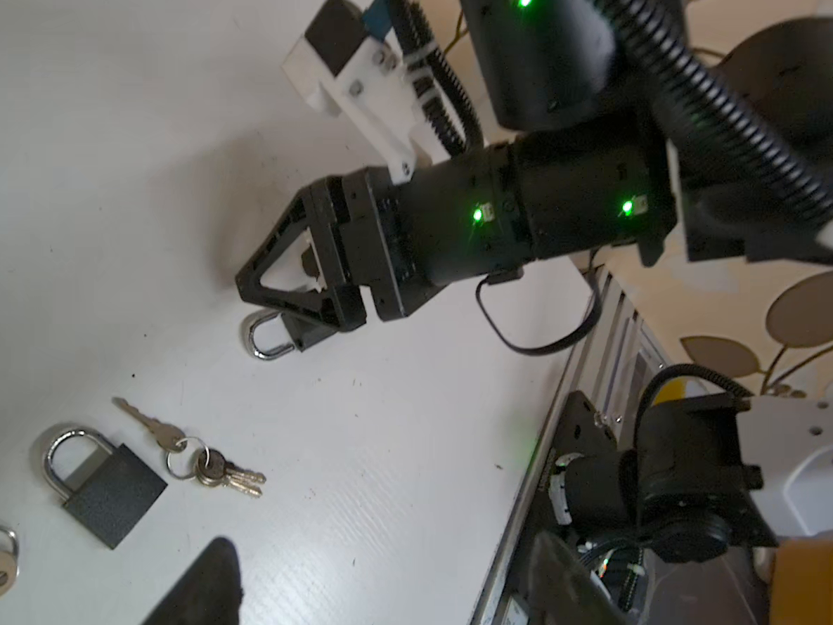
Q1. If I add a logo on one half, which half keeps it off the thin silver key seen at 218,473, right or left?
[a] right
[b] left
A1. [a]

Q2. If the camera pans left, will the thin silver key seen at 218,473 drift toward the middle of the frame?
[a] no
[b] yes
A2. [b]

